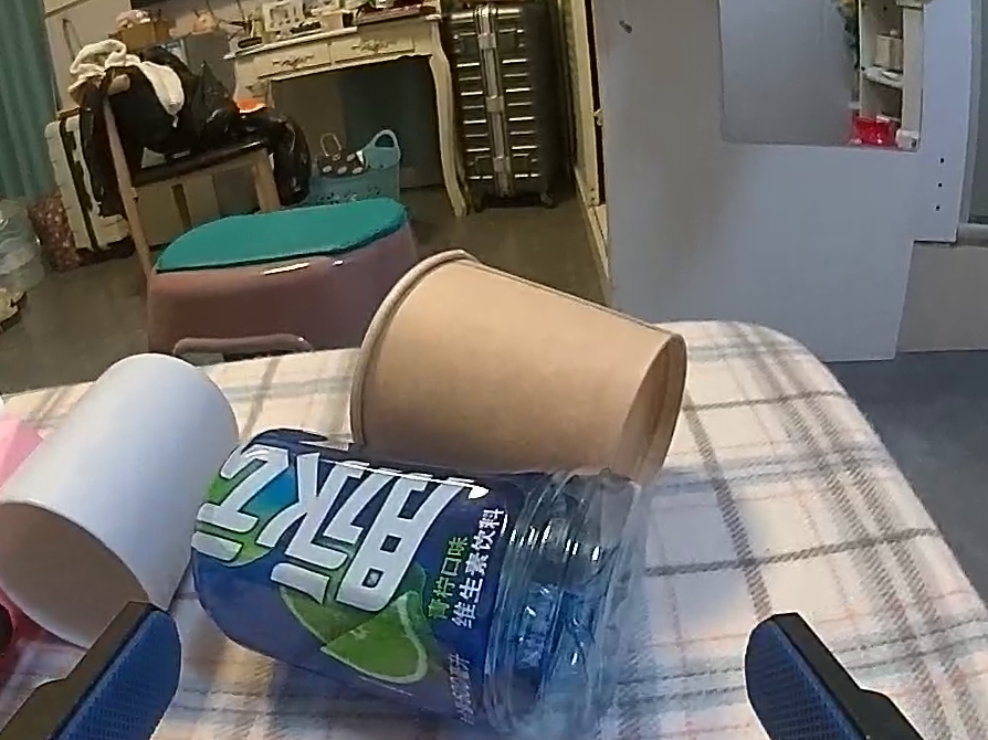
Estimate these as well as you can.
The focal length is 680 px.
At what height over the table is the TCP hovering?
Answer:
2.5 in
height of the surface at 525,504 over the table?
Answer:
2.7 in
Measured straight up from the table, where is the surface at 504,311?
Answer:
3.0 in
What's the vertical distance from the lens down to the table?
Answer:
6.5 in
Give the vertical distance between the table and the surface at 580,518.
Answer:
2.6 in
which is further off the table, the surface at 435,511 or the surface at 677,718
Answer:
the surface at 435,511
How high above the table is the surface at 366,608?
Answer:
2.1 in
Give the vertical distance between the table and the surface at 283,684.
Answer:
0.0 in
